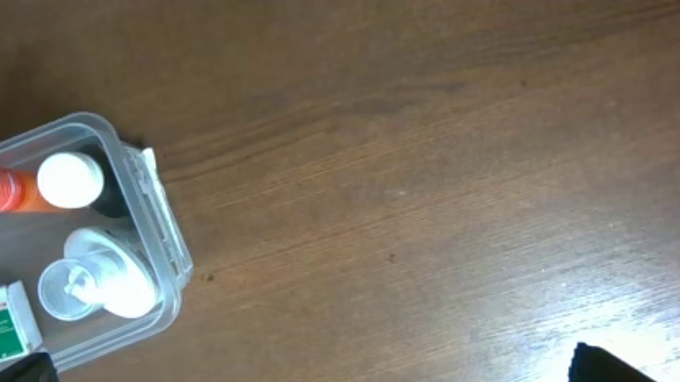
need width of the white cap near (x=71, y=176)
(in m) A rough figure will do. 0.03 m wide.
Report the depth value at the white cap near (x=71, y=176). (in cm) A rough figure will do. 28 cm from the camera.
